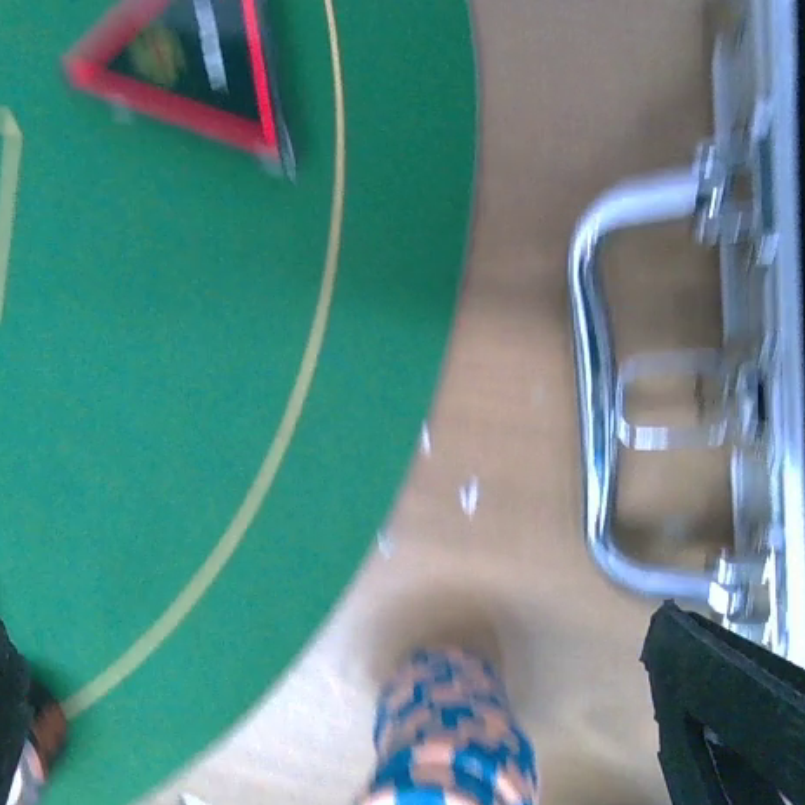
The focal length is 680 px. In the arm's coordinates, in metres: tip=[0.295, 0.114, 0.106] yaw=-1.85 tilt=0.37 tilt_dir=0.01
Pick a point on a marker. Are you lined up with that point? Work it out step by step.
Marker: at (211, 42)
Going straight down, the gripper lands at: (373, 498)
Gap right in the picture ≈ -0.042 m
Gap up in the picture ≈ 0.121 m
Picture right, in the arm's axes = (cos(yaw), sin(yaw)) = (cos(-1.85), sin(-1.85)) = (-0.276, -0.961)
Picture up, in the arm's axes = (-sin(yaw), cos(yaw)) = (0.961, -0.276)
Move = gap right * picture right + gap up * picture up = -0.042 * (-0.276, -0.961) + 0.121 * (0.961, -0.276) = (0.128, 0.007) m
Target = tip + move = (0.295, 0.114) + (0.128, 0.007) = (0.423, 0.121) m
Distance to move = sqrt(0.128^2 + 0.007^2) = 0.128 m
Lined up (within 0.02 m)? 0.128 >= 0.02, so no
